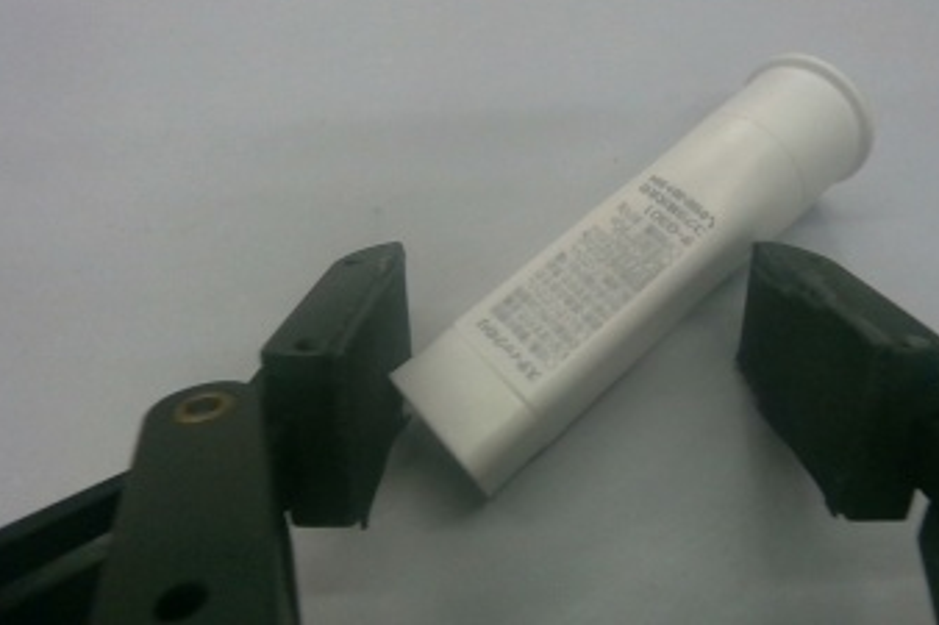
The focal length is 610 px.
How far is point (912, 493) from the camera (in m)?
0.07
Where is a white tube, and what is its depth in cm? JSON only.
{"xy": [529, 354], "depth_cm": 8.3}
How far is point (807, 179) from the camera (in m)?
0.10
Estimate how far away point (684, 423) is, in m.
0.10
